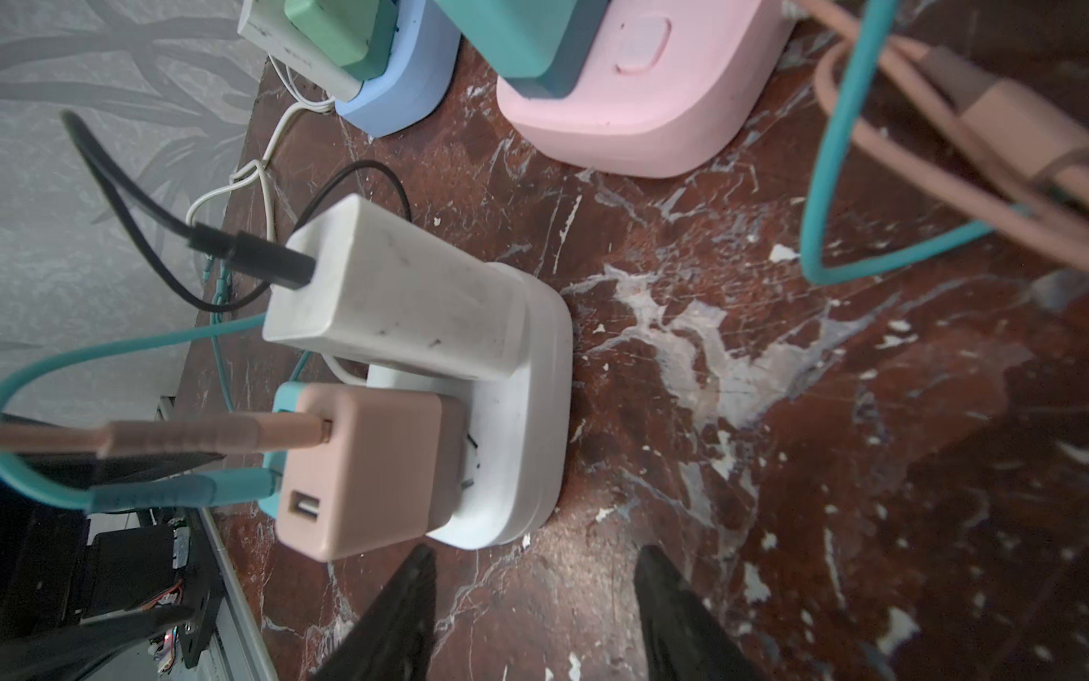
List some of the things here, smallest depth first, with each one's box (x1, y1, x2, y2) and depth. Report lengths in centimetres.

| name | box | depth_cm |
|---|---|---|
| teal cable | [800, 0, 992, 285] | 5.6 |
| white power adapter | [263, 195, 527, 380] | 8.8 |
| pink power strip | [497, 0, 794, 178] | 11.2 |
| white power strip | [367, 263, 573, 550] | 12.1 |
| white power adapter | [238, 0, 362, 102] | 20.0 |
| white cable | [185, 55, 335, 242] | 46.2 |

